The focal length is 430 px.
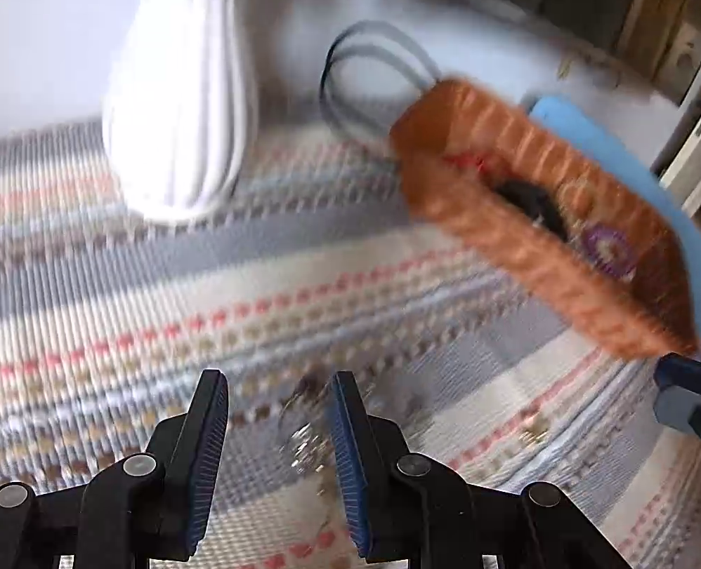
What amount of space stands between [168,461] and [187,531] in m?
0.019

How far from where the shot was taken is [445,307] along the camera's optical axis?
0.280 m

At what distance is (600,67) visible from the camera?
2.090 feet

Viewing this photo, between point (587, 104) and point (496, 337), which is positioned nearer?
point (496, 337)

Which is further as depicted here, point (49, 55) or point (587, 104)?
point (587, 104)

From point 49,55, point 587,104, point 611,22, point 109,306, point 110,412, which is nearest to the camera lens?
point 110,412

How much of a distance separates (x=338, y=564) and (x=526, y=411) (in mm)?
148

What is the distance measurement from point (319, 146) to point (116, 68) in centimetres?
19.1

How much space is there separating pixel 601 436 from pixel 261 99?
39.2 cm

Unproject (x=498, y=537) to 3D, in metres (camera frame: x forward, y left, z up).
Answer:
(0.068, -0.030, -0.047)

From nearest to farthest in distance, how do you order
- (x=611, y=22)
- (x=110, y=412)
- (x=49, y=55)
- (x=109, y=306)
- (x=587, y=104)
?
(x=110, y=412) < (x=109, y=306) < (x=49, y=55) < (x=611, y=22) < (x=587, y=104)

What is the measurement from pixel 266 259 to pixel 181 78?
0.118 m

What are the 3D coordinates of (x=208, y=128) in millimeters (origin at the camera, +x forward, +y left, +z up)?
(201, 70, 79)

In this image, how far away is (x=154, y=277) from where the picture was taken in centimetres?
22.2

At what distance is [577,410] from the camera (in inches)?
10.35

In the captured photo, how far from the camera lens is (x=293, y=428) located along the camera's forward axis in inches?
7.81

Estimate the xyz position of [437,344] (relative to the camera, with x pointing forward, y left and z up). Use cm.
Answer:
(25.9, -5.3, -3.7)

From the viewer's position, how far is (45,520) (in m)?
0.056

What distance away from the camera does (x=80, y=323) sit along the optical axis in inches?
7.46

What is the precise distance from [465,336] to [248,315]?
0.136m

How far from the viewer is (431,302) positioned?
0.914 feet

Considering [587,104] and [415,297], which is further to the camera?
[587,104]

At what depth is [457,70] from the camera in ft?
1.560
